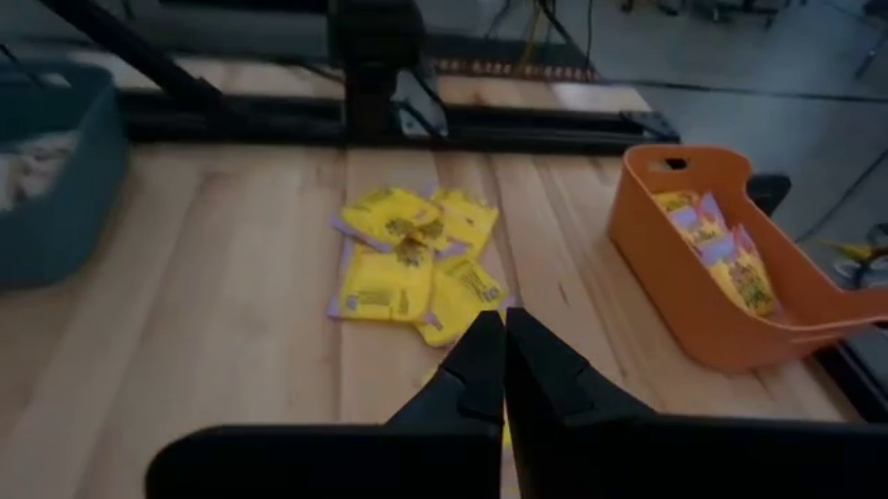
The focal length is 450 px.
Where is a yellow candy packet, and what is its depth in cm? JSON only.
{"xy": [383, 293], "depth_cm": 34.7}
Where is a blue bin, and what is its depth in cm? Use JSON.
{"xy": [50, 228], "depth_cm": 29.9}
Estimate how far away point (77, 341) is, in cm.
29.9
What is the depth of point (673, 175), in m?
0.444
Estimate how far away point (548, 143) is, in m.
0.527
